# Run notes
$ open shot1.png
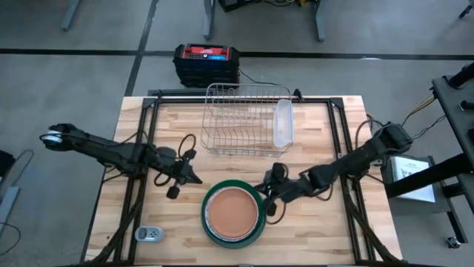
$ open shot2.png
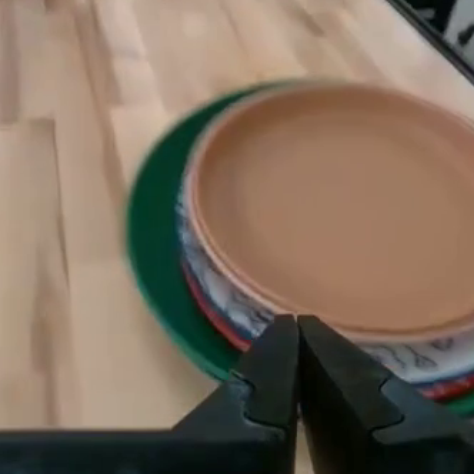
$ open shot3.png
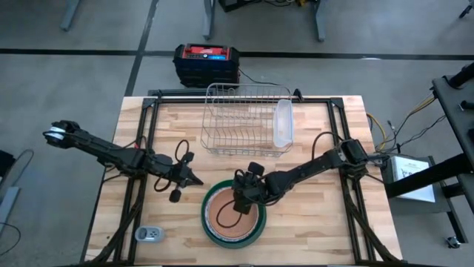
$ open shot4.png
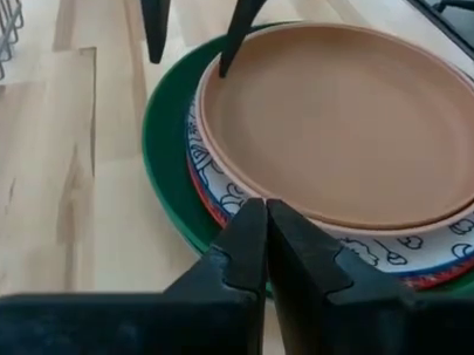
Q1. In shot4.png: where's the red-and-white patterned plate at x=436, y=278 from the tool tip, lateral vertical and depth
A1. 9.3 centimetres to the right; 7.1 centimetres down; 6.0 centimetres forward.

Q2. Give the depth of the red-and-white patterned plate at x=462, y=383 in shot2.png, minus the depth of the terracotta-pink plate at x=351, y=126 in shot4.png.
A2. -6.5 centimetres.

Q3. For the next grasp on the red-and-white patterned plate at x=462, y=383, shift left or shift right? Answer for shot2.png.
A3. Right.

